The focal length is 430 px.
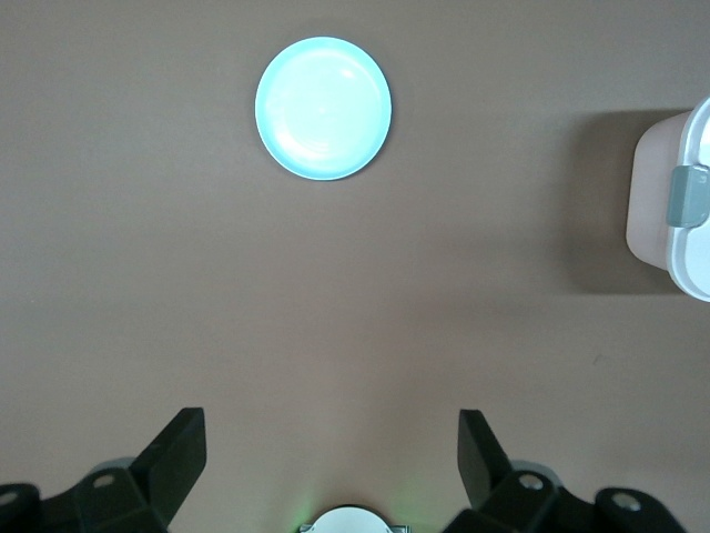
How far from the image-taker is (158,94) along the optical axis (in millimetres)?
601

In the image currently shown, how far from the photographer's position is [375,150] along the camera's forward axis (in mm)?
592

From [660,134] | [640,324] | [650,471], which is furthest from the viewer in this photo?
[650,471]

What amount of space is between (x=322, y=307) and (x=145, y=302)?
0.900 ft

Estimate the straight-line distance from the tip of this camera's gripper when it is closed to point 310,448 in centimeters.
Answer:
58.7

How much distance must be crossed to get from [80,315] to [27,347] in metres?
0.109

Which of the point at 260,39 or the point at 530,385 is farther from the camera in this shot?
the point at 530,385

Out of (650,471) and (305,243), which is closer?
(305,243)

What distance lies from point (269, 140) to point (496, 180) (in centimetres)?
32.4

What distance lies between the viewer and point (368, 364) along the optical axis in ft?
2.195

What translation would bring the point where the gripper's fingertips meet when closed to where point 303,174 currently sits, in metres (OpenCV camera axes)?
(-0.067, -0.197, 0.437)

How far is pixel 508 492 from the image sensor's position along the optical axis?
0.335 feet

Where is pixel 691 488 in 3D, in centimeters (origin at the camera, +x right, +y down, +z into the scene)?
(53.9, 35.0, 69.2)

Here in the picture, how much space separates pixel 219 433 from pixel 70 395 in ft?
0.825

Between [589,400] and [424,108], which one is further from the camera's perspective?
[589,400]

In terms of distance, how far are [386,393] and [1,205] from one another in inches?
25.56

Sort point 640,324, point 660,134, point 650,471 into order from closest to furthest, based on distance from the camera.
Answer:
point 660,134
point 640,324
point 650,471

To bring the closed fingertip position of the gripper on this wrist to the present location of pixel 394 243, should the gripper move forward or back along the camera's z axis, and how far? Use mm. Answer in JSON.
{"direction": "forward", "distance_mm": 466}

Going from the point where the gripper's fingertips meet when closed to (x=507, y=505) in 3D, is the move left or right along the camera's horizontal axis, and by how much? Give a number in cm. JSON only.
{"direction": "right", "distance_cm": 4.4}

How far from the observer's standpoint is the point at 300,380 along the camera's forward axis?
0.678 m

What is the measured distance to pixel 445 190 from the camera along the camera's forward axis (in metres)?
0.613

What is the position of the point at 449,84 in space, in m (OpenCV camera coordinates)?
(0.125, -0.254, 0.585)

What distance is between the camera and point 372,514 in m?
0.710

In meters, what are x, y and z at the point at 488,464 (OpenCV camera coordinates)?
(0.035, 0.052, 0.116)

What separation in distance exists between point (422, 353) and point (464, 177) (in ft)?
0.887

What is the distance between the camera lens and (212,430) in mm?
701

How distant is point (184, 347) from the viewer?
674 millimetres
